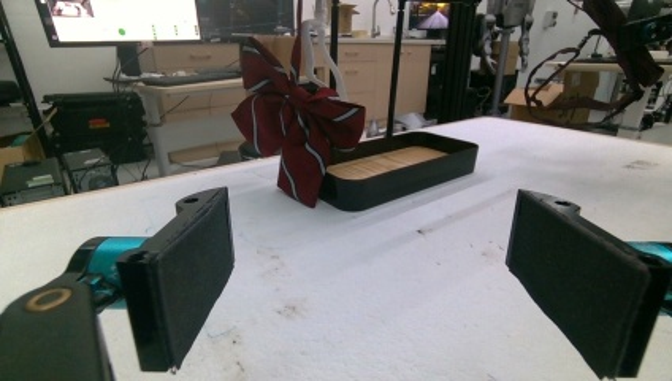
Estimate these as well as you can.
Q: Does point (187, 91) lie beyond 60 cm of the camera?
a: Yes
b: No
A: a: Yes
Q: Does point (395, 264) lie beyond 10 cm of the camera?
a: No
b: Yes
A: b: Yes
Q: Does point (544, 188) lie beyond 20 cm of the camera?
a: Yes
b: No
A: a: Yes
Q: Does point (360, 308) lie beyond 9 cm of the camera?
a: Yes
b: No
A: a: Yes
